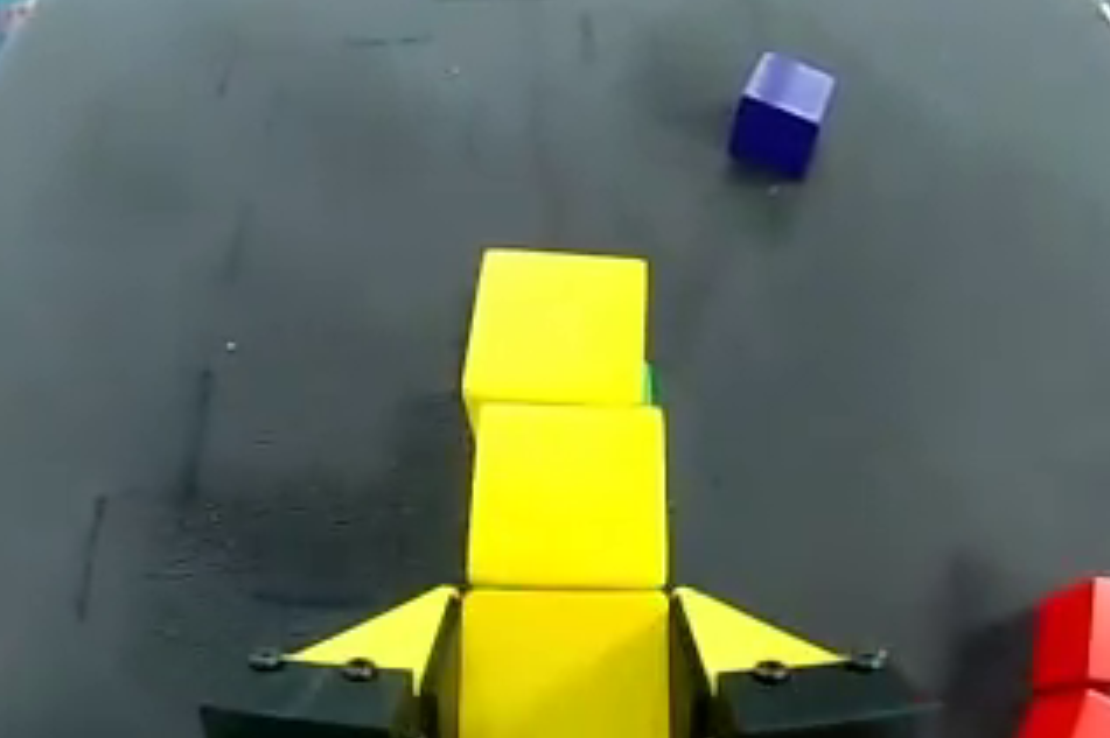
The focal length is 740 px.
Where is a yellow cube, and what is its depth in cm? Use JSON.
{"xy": [572, 480], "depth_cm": 11.4}
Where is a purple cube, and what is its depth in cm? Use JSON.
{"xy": [782, 110], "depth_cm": 24.4}
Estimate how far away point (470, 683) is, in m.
0.097
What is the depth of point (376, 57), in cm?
30.1
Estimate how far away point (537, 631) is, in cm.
10.2
